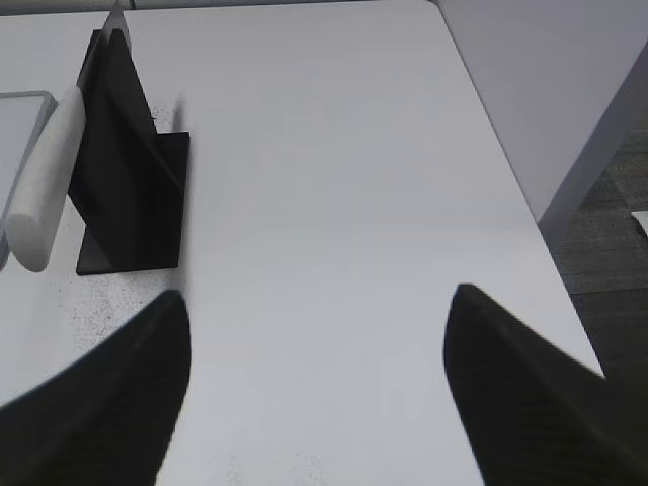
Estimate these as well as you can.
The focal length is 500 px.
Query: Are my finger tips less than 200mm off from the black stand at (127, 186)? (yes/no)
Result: No
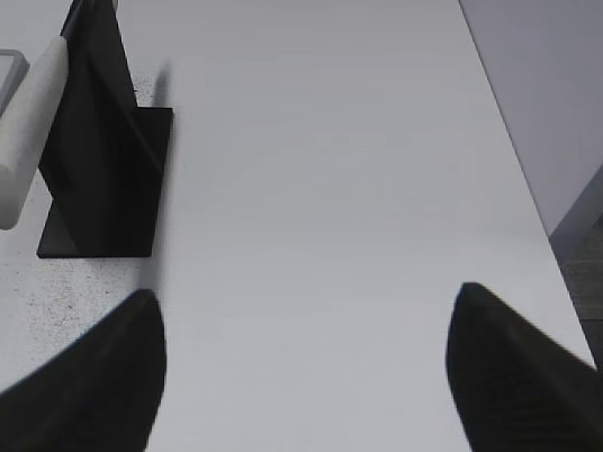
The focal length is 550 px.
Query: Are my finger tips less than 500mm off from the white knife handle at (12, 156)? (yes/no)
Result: Yes
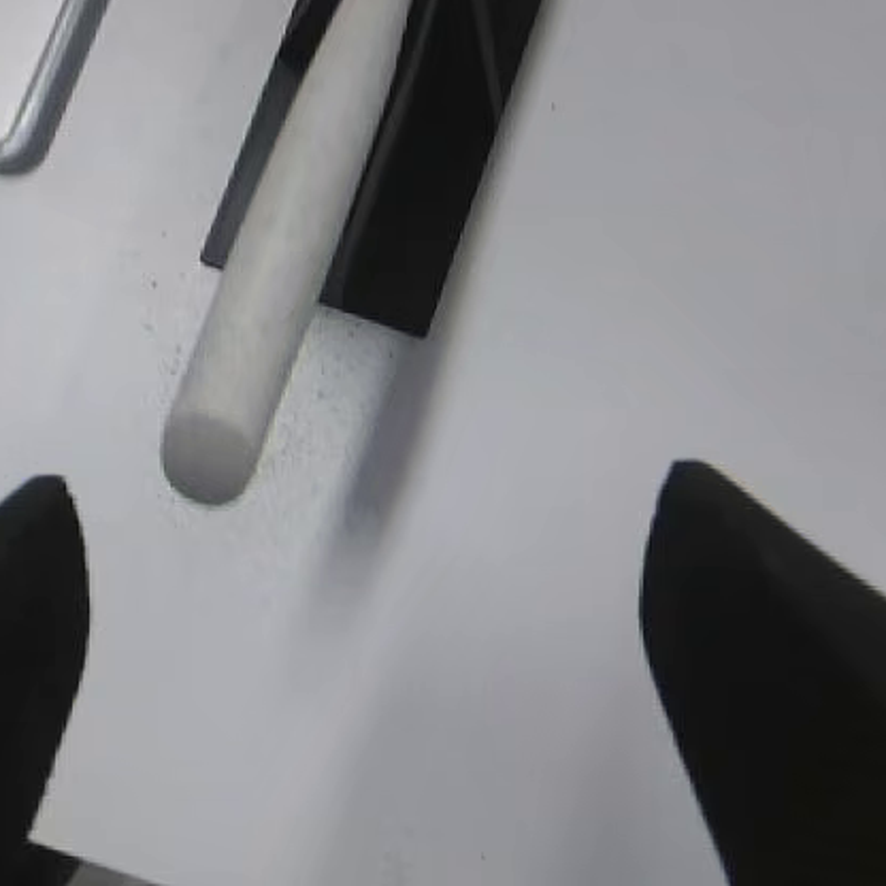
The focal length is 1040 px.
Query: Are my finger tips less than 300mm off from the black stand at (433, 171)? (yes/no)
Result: Yes
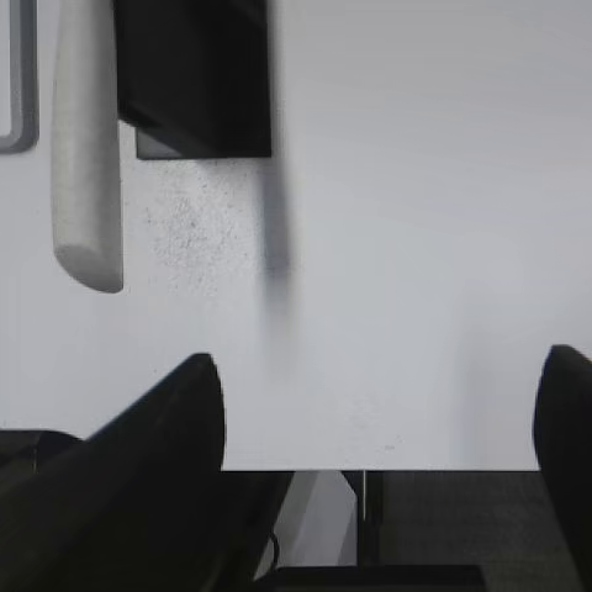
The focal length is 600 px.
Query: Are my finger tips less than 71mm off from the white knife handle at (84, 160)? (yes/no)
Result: No
